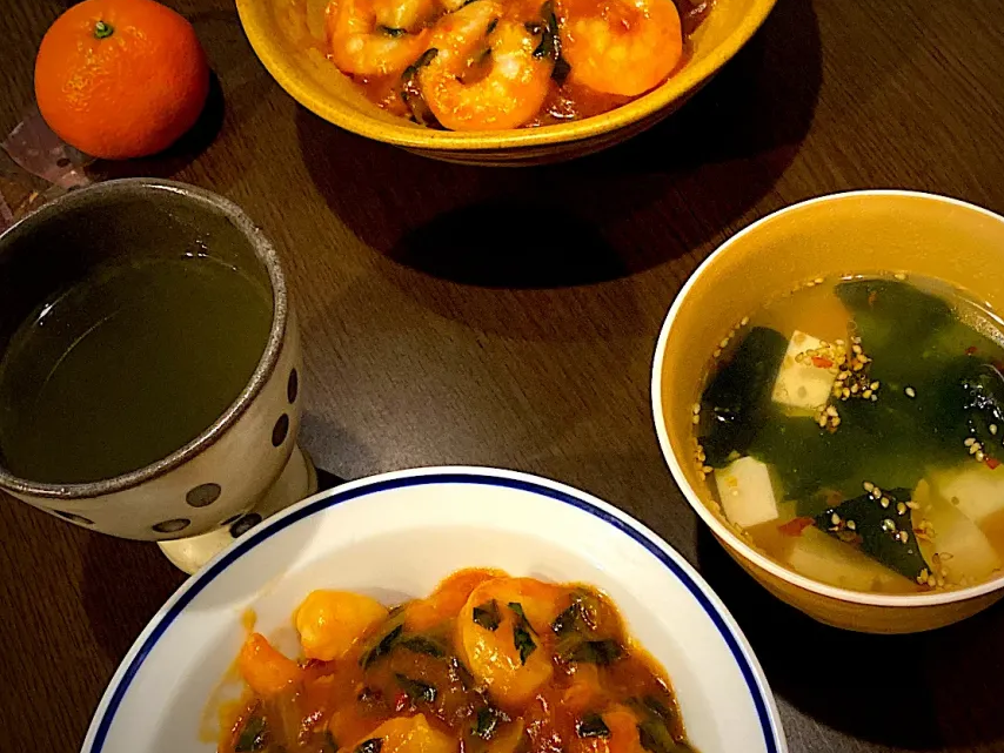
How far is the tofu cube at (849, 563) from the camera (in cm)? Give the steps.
Endpoints: (787, 539), (915, 592)
Real span ≈ 4.3 cm
Apparent span = √((915 − 787)² + (592 − 539)²) = 139 px
Focal length ≈ 1250 px
Distance from the camera = focal length × real span / apparent span = 1250 × 4.3 / 139 = 38.7 cm
